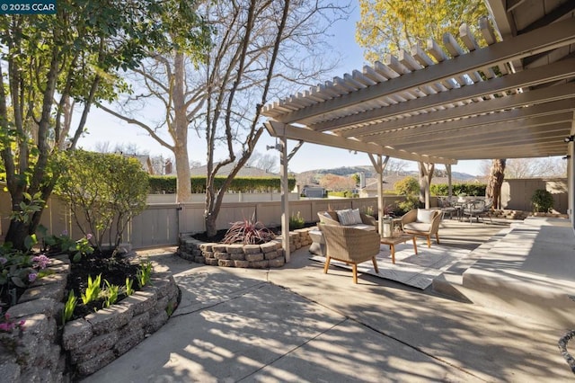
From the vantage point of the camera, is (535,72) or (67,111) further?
(67,111)

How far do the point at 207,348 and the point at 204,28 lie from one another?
165 inches

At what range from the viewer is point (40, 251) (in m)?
3.65

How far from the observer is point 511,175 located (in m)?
28.4

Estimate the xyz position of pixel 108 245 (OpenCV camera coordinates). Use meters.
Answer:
(-3.27, 0.99, 4.86)

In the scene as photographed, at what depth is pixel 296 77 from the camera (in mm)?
8016

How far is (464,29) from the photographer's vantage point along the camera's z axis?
247cm

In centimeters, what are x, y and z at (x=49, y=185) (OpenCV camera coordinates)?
(-312, -8, 349)

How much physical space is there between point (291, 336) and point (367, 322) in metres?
0.81

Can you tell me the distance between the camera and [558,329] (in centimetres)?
251

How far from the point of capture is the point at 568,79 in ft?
11.9

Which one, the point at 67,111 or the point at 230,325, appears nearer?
the point at 230,325

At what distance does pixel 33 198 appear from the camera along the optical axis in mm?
3084

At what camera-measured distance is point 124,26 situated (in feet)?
9.87

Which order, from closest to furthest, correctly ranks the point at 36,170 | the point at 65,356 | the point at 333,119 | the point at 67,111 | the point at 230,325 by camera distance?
the point at 65,356 < the point at 230,325 < the point at 36,170 < the point at 333,119 < the point at 67,111

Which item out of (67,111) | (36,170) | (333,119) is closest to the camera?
(36,170)

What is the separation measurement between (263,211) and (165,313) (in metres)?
4.27

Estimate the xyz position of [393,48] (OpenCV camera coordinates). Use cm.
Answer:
(390, -525, 974)

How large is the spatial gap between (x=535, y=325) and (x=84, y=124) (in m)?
6.10

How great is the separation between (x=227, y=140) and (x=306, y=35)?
3.38 m

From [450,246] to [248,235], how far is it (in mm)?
4488

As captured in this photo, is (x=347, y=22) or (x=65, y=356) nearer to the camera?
(x=65, y=356)

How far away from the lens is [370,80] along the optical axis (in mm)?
3512
